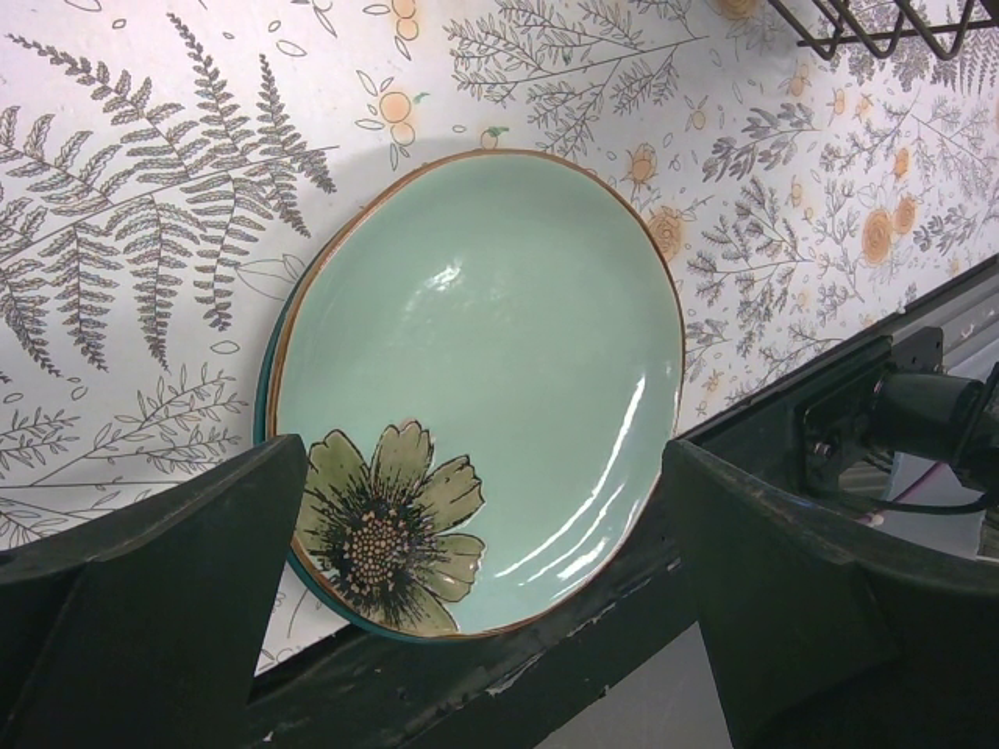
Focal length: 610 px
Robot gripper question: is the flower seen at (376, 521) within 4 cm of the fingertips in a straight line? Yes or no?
no
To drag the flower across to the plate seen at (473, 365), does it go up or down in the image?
up
